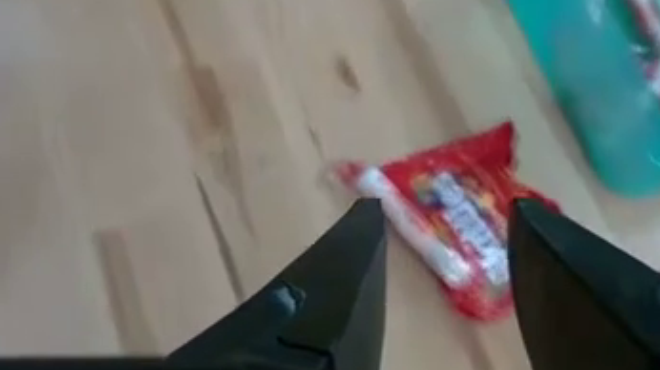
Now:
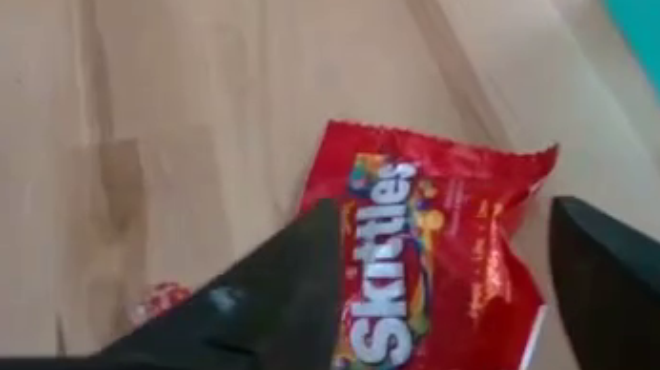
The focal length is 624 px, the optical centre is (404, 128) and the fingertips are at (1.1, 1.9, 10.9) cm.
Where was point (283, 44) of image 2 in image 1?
[289, 3]
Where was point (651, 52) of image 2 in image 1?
[519, 3]
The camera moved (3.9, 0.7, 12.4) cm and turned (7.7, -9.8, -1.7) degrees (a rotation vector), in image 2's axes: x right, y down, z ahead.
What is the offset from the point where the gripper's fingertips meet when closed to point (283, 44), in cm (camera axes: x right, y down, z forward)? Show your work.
Same point in image 1: (289, 3)
Lens distortion: small
Corrected for the turn = (289, 3) rotated by (-7.7, 9.8, 1.7) degrees = (401, 88)
Disparity in x = 401 - 283 = 118 px
Pixels from centre = 401 - 404 = -3 px
Depth = (focal length * move right - pixels from centre * move ahead) / disparity = (624 * 3.9 - (-3) * 12.4) / 118 = (2433.6 - (-37.2)) / 118 = 2470.8 / 118 = 20.9 cm
Right of the camera = (x - centre x) * depth / focal length = (283 - 404) * 20.9 / 624 = -4.1 cm
Down from the camera = (y - centre y) * depth / focal length = (44 - 128) * 20.9 / 624 = -2.8 cm
Offset = (right, down, depth) - fingertips = (-4.1, -2.8, 20.9) - (1.1, 1.9, 10.9) = (-5.2, -4.7, 10.0) cm
Between the fingers? no
